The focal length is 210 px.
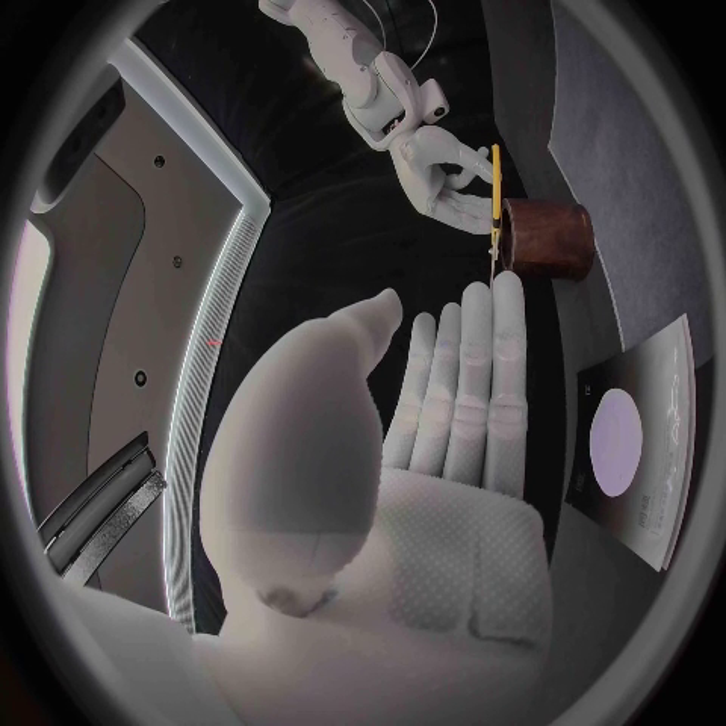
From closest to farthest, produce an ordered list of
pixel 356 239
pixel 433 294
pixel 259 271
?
pixel 433 294 < pixel 356 239 < pixel 259 271

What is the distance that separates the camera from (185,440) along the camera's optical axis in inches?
38.61

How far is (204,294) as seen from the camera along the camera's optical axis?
1081 mm

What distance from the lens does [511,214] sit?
0.564 ft

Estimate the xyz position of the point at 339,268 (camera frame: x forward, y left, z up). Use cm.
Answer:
(90.8, 11.8, 35.0)

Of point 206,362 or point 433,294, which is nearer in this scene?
point 433,294

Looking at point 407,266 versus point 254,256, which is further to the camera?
point 254,256

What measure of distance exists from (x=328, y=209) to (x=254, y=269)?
2.076ft

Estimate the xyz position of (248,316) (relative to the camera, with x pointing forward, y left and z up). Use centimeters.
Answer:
(115.7, 72.9, 23.2)

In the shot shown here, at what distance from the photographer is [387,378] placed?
68.2 centimetres

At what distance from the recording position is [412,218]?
81.3cm

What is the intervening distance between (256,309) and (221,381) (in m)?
0.445

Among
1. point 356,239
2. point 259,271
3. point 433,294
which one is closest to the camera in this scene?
point 433,294

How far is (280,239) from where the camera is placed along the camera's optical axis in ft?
4.020

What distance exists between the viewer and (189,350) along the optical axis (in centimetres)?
102.2

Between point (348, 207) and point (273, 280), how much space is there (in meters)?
0.560

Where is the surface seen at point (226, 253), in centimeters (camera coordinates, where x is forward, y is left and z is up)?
(116.4, 97.0, 61.3)

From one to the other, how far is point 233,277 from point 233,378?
1.995ft

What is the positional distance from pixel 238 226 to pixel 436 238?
4.455ft

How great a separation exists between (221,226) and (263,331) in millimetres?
758

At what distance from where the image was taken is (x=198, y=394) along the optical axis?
1.078 meters

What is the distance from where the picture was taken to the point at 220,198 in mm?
1025
